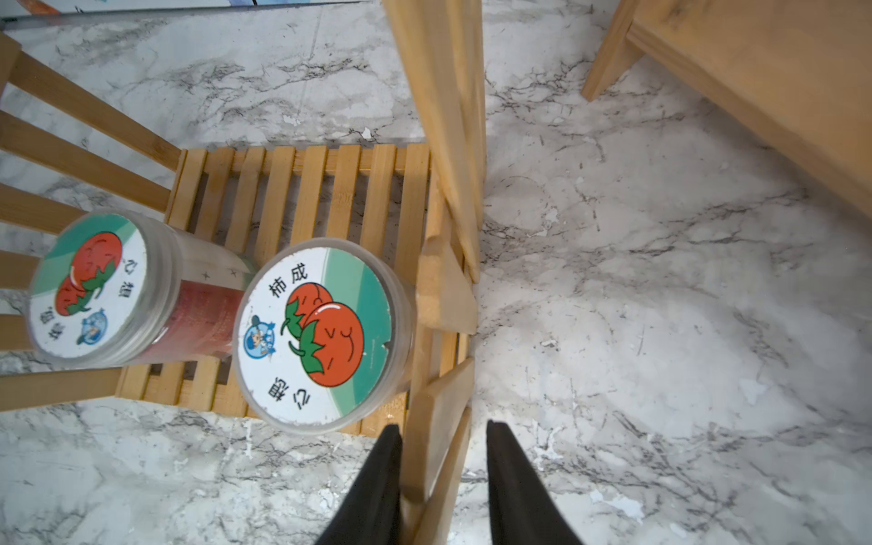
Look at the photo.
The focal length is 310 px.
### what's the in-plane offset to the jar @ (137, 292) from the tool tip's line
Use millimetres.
I'd say 158 millimeters to the left and 8 millimeters up.

